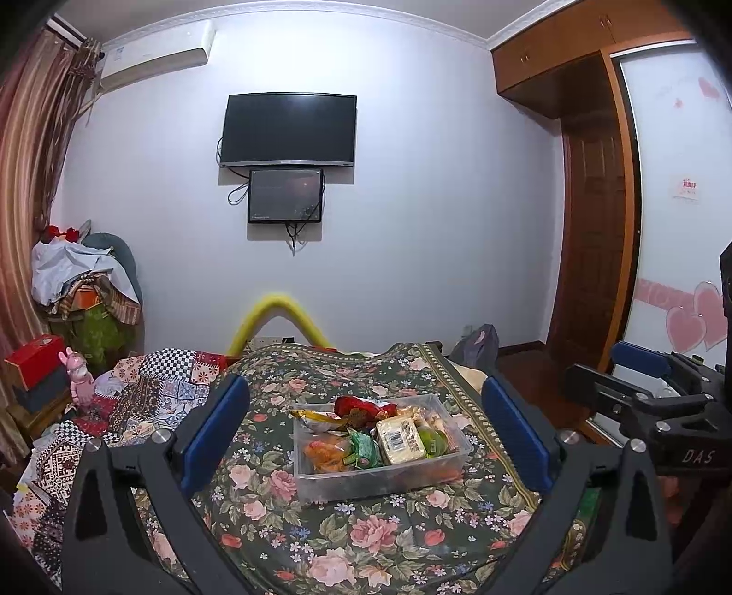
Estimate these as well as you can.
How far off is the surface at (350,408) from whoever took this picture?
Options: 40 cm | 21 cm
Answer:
40 cm
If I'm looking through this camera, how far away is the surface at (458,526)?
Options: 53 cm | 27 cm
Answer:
27 cm
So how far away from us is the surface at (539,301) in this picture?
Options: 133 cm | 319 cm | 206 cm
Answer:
206 cm
